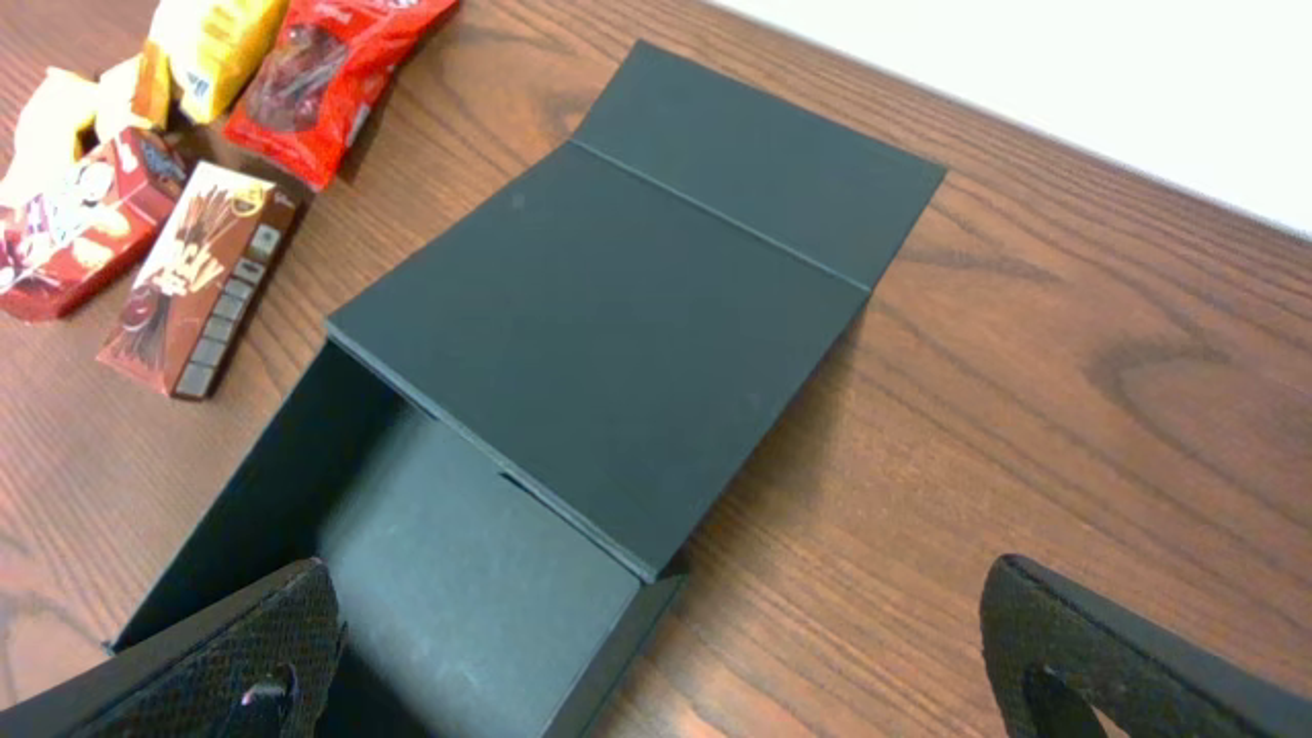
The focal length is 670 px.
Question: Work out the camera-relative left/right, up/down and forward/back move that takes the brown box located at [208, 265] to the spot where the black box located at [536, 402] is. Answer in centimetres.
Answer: right 22.6 cm, down 7.9 cm, back 11.5 cm

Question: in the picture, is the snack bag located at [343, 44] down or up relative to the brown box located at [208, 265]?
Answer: up

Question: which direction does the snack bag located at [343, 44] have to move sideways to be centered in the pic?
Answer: right

